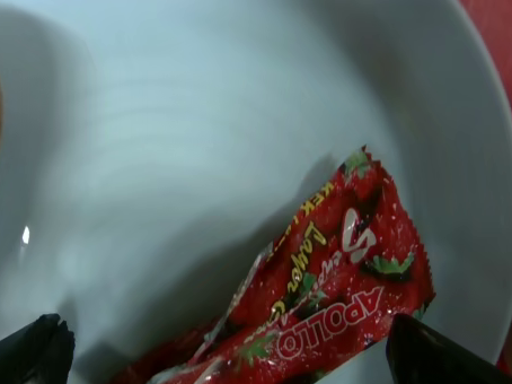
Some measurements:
Question: How much more must the gripper move forward for its fingers to be level with the red shiny snack wrapper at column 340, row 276 in centimeters?
Answer: 0.6

Question: Gripper needs to go left or right to reach the red shiny snack wrapper?
Answer: right

Question: need the TCP aimed at the red shiny snack wrapper, camera frame up or down?
Answer: up

